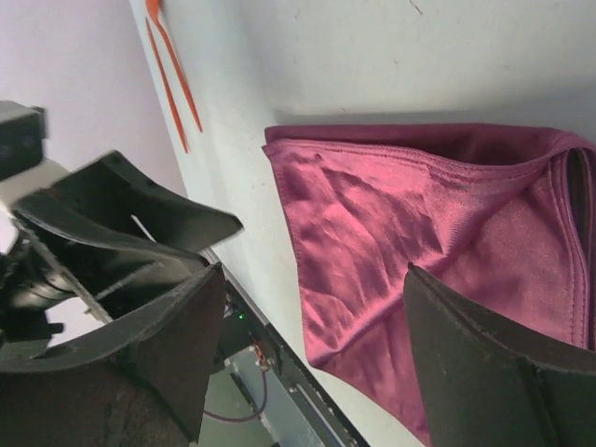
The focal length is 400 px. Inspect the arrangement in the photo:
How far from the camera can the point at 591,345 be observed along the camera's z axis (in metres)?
0.152

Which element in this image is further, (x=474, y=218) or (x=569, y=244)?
(x=474, y=218)

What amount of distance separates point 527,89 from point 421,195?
0.222ft

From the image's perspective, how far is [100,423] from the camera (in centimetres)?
6.4

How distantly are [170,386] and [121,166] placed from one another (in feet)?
0.822

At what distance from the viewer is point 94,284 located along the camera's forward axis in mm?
265

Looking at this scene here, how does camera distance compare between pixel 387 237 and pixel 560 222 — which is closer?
pixel 560 222

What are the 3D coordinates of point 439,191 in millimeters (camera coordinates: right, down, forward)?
(61, -14, 170)

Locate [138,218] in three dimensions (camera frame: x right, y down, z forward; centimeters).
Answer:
(-12.1, -0.4, 31.1)

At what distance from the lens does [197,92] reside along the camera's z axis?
18.86 inches

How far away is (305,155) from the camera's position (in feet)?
0.939

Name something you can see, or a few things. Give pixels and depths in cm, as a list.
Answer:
- orange utensils [170, 98]: 59.0 cm

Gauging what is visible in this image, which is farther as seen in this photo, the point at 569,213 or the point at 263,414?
the point at 263,414

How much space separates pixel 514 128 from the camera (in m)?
0.147

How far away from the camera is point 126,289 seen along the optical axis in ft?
0.885

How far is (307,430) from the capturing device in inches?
25.85

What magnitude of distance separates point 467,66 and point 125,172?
24.6 centimetres

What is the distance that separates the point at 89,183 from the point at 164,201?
0.054m
